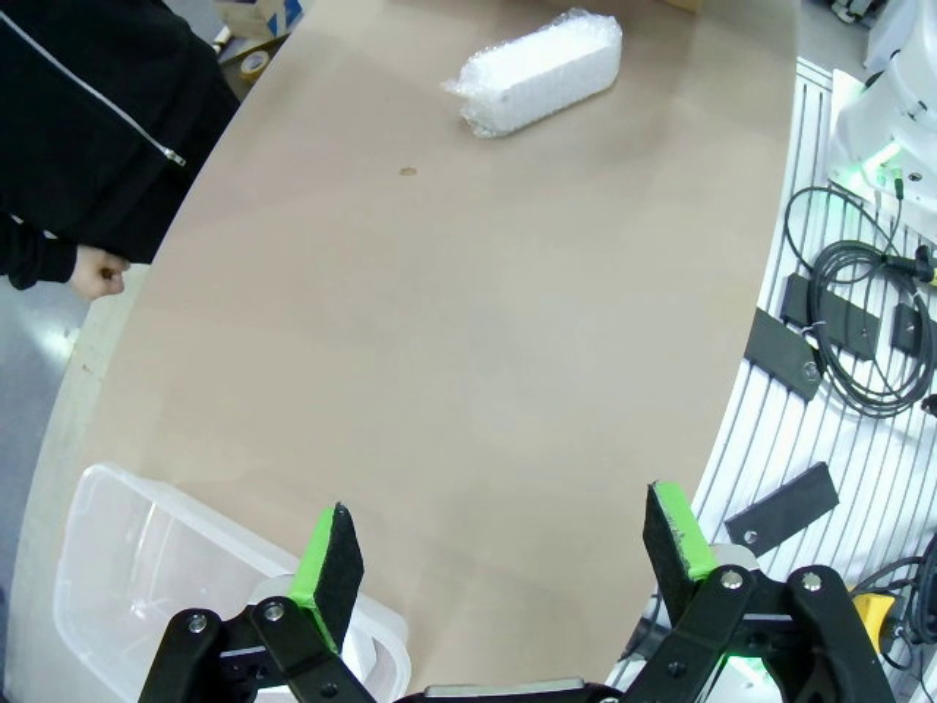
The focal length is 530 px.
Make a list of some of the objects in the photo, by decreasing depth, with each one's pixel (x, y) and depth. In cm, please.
1. tape roll: [254, 65]; 162.7 cm
2. black rectangular plate: [776, 349]; 55.9 cm
3. black rectangular plate: [849, 327]; 55.2 cm
4. black rectangular plate: [792, 507]; 52.3 cm
5. clear plastic bin: [138, 552]; 45.2 cm
6. bubble wrapped package: [510, 87]; 42.3 cm

